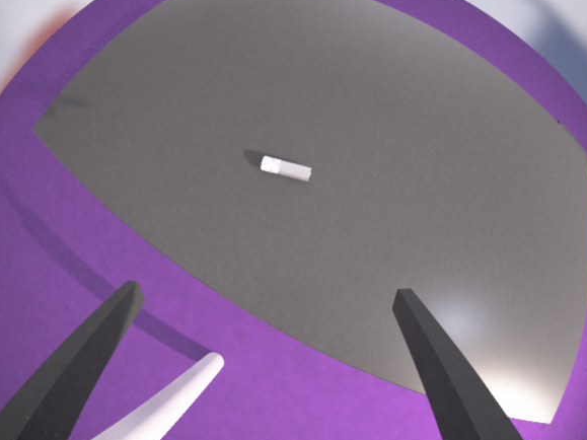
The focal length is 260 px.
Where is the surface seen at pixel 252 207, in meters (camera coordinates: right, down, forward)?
(-0.057, -0.018, 0.360)

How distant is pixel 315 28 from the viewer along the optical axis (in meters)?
0.48

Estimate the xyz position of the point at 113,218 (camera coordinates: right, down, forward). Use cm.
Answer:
(-99.6, -0.1, 117.5)

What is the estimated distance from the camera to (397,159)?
0.39 meters

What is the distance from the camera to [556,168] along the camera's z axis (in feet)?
1.38

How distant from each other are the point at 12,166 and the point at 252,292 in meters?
2.64

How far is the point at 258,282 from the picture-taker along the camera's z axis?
0.33 metres

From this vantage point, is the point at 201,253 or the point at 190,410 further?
the point at 190,410

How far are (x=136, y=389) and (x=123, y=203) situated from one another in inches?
47.18

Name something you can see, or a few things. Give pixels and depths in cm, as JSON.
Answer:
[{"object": "battery", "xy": [286, 168], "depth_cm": 35.6}]

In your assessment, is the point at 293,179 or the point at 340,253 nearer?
the point at 340,253

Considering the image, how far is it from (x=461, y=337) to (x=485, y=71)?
68.2cm

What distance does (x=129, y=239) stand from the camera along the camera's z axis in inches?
45.29

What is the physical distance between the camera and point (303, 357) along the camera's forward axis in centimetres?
104.6

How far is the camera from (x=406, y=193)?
1.233 ft

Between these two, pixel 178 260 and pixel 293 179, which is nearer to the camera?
pixel 178 260

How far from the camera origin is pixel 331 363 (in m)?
1.04

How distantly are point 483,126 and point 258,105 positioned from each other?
480 millimetres
